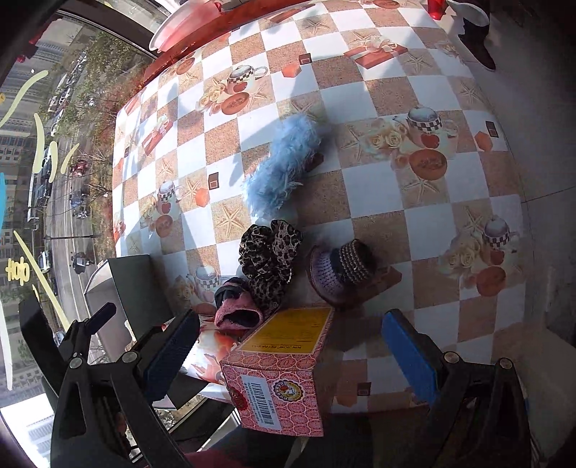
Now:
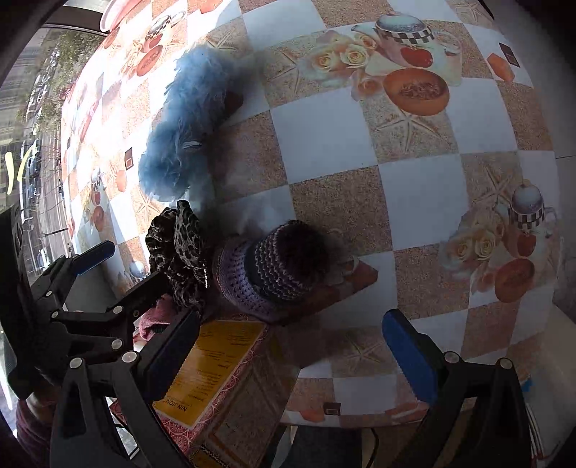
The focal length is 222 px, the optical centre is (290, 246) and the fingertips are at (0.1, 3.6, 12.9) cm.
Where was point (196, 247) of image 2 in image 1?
[295, 250]
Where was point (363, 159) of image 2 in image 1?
[395, 206]
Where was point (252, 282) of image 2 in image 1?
[337, 271]
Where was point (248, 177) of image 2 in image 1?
[324, 211]
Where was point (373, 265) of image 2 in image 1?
[399, 269]
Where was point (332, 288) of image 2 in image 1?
[374, 285]
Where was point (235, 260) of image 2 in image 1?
[321, 260]
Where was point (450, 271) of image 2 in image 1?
[445, 275]
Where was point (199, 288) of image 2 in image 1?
[281, 283]
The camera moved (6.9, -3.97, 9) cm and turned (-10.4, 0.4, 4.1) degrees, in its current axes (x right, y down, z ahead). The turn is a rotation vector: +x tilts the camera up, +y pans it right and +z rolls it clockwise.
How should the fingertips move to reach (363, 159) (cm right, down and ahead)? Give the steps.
Same point in image 1: (395, 206)
Lens distortion: too large to triangulate
Depth by eye ≈ 14.0 cm
Right of the camera ≈ 5.1 cm
Down from the camera ≈ -6.0 cm
From the fingertips = (right, down, depth) - fingertips = (5.1, -6.0, 14.0) - (0.1, 3.6, 12.9) = (5.0, -9.6, 1.1) cm
Between the fingers? no
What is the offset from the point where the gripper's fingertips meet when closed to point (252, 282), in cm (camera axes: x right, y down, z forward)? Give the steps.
Same point in image 1: (337, 271)
Lens distortion: small
With the camera's turn undone = (337, 271) rotated by (10.4, -0.4, -4.1) degrees = (335, 227)
Shift in x = 335 - 252 = 83 px
Pixels from centre = 335 - 290 = 45 px
Depth = (focal length × move right - pixels from centre × move ahead) / shift = (222 × 6.9 - 45 × 9) / 83 = (1531.8 - 405) / 83 = 1126.8 / 83 = 13.6 cm
Right of the camera = (x - centre x) × depth / focal length = (252 - 290) × 13.6 / 222 = -2.3 cm
Down from the camera = (y - centre y) × depth / focal length = (282 - 246) × 13.6 / 222 = 2.2 cm
From the fingertips = (right, down, depth) - fingertips = (-2.3, 2.2, 13.6) - (0.1, 3.6, 12.9) = (-2.4, -1.4, 0.7) cm
Between the fingers? maybe
